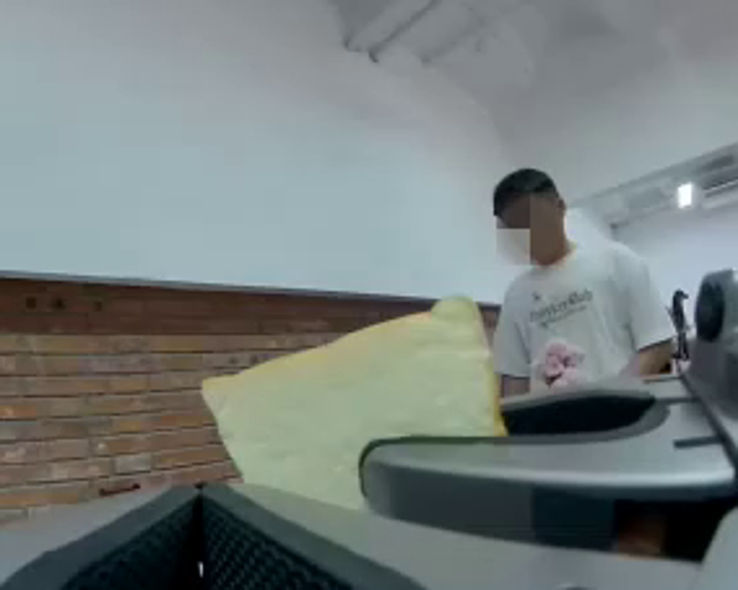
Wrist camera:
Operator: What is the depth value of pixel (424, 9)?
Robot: 1.925 m
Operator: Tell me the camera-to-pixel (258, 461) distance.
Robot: 0.143 m
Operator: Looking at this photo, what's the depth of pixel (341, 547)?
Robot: 0.076 m
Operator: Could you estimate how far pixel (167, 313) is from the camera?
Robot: 1.035 m
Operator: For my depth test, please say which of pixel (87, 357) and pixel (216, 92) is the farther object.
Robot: pixel (216, 92)
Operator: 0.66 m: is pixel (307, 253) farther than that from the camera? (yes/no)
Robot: yes
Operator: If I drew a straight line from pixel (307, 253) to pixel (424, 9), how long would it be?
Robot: 1.573 m
